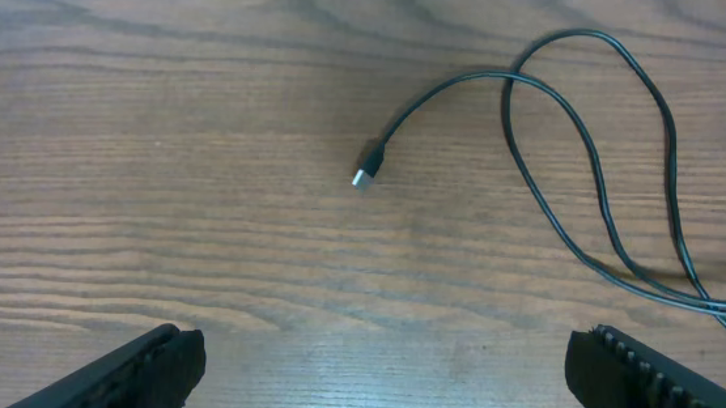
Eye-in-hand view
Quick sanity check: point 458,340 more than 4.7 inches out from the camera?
Yes.
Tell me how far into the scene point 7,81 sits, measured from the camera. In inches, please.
Approx. 13.8 inches.
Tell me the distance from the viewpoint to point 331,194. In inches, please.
Approx. 12.4 inches.
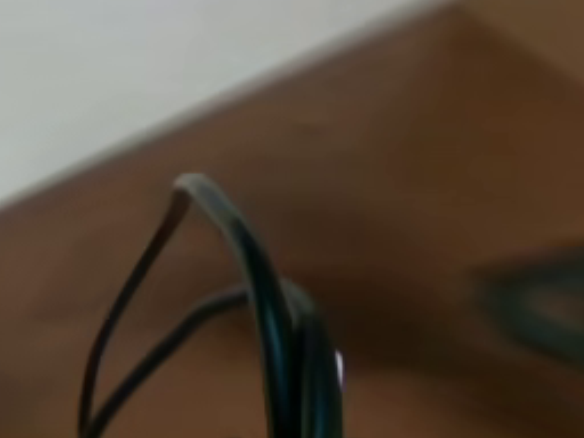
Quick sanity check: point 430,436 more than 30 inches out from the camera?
No.
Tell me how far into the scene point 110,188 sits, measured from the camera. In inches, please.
Approx. 24.0 inches.
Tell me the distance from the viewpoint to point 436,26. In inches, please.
Approx. 36.3 inches.
